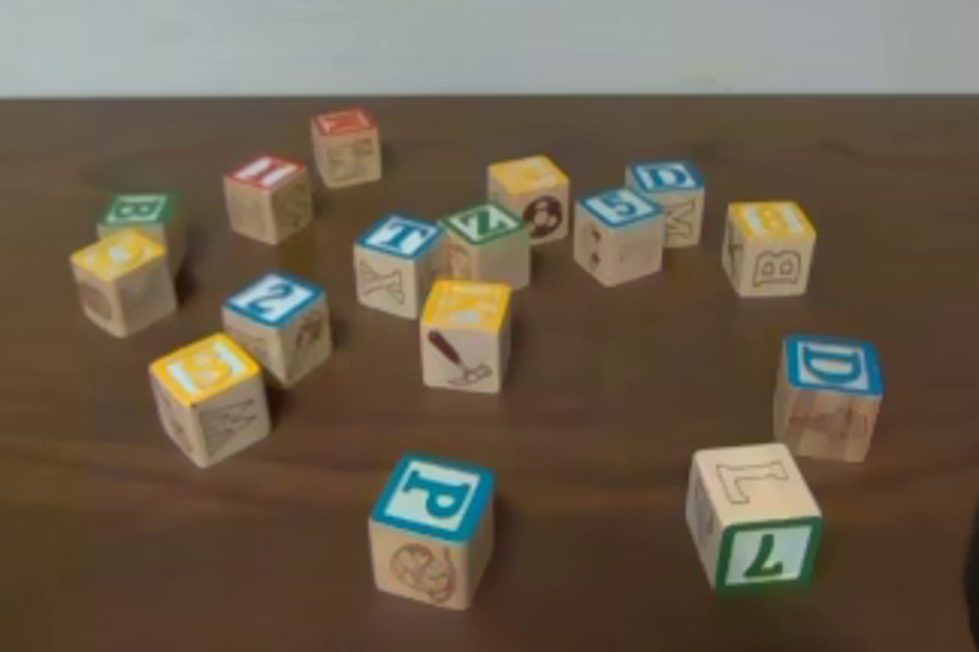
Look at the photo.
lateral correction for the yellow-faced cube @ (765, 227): right
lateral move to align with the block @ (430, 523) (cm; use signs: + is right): -1
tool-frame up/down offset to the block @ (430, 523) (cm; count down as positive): 12
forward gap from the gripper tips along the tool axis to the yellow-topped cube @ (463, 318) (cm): 25
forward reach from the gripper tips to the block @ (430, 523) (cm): 15
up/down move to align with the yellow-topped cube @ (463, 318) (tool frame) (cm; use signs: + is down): 10
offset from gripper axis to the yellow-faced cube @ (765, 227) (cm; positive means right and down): [13, 9]
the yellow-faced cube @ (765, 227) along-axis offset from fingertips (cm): 31
